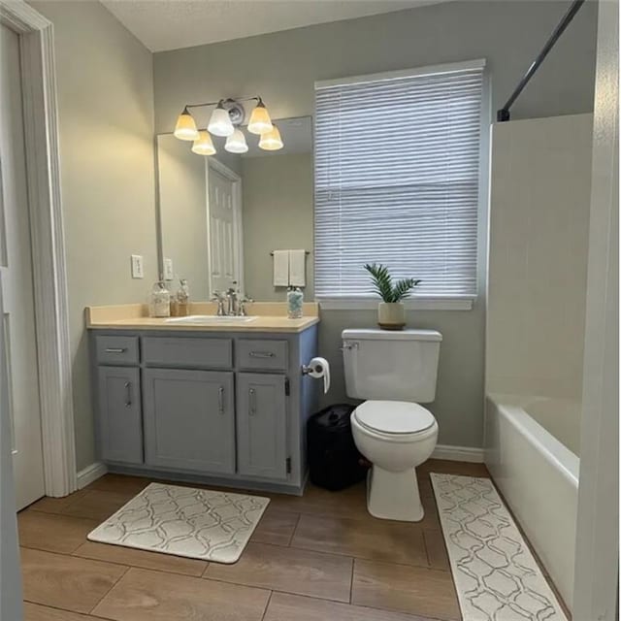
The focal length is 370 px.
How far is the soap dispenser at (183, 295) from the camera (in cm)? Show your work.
Edge pixels: (182, 279), (182, 316)
True span ≈ 24.0 cm
Span in pixels = 316 - 279 = 37 px
Depth = focal length * true span / span in pixels = 370 * 24.0 / 37 = 240.0 cm
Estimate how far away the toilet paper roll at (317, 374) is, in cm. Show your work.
Edge pixels: (322, 357), (324, 393)
True span ≈ 17.8 cm
Span in pixels = sqrt((324 - 322)^2 + (393 - 357)^2) = 36 px
Depth = focal length * true span / span in pixels = 370 * 17.8 / 36 = 182.9 cm
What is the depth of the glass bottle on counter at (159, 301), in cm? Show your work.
Edge pixels: (159, 280), (159, 317)
True span ≈ 22.9 cm
Span in pixels = 317 - 280 = 37 px
Depth = focal length * true span / span in pixels = 370 * 22.9 / 37 = 229.0 cm
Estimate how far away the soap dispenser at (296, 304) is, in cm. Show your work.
Edge pixels: (295, 286), (295, 318)
True span ≈ 17.9 cm
Span in pixels = 318 - 286 = 32 px
Depth = focal length * true span / span in pixels = 370 * 17.9 / 32 = 207.0 cm
